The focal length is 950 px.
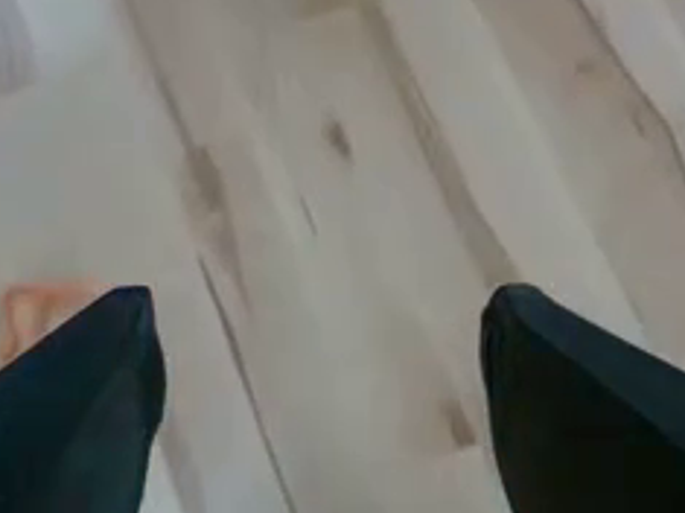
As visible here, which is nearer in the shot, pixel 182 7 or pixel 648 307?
pixel 648 307

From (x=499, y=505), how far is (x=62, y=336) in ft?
1.184

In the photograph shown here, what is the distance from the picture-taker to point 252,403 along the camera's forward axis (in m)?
0.430

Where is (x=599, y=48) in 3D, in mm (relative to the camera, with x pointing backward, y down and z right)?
(-480, -105, 127)

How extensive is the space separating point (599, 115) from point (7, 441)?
1.437ft

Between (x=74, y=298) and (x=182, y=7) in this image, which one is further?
(x=182, y=7)

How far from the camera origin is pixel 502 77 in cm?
47.5

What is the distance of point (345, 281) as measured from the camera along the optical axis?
1.462 feet

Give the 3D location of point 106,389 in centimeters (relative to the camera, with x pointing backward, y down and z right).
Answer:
(-7.9, 1.1, -2.0)

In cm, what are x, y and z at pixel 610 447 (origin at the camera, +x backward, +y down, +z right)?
(-8.1, 1.5, 2.2)

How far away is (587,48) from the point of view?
48.0 cm

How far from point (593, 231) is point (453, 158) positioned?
73 millimetres

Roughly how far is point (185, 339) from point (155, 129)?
4.18 inches

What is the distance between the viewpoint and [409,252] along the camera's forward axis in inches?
17.73

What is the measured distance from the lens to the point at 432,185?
0.459 metres

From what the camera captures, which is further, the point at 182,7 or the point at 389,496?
the point at 182,7

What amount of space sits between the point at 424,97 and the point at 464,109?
21 mm

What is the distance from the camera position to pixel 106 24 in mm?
477

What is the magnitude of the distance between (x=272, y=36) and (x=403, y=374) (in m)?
0.181

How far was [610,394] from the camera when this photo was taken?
0.266 feet

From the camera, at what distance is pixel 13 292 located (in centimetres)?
44.0
